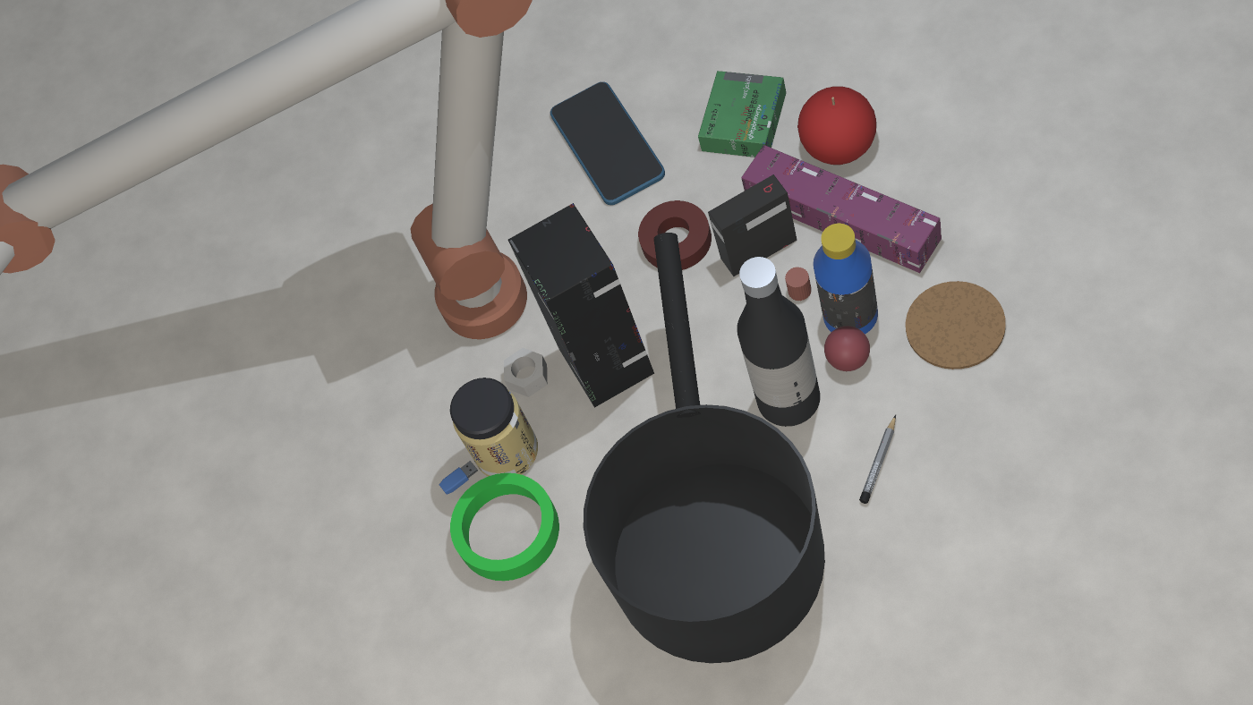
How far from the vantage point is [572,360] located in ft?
5.352

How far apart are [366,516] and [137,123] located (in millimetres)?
427

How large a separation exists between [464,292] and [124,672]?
47.8 cm

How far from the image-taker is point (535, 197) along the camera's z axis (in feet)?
6.049

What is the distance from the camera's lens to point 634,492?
1631mm

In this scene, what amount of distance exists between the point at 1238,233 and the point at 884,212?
32.9 cm

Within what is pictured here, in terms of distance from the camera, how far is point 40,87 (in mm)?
2051

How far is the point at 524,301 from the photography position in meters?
1.774

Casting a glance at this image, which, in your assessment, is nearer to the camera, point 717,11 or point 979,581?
point 979,581

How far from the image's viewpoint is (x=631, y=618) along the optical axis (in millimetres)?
1550

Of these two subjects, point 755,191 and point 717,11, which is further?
point 717,11

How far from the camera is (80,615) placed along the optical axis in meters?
1.711

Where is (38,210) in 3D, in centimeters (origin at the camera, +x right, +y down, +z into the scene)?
(-52.3, -12.6, 158.5)

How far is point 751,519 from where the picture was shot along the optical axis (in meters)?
1.621

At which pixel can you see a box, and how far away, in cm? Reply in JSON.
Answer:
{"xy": [583, 303], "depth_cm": 156.5}

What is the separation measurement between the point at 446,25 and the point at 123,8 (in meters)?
0.786

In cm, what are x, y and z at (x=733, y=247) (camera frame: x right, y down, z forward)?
(10.3, -10.1, 171.0)

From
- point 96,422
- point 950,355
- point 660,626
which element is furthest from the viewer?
point 96,422
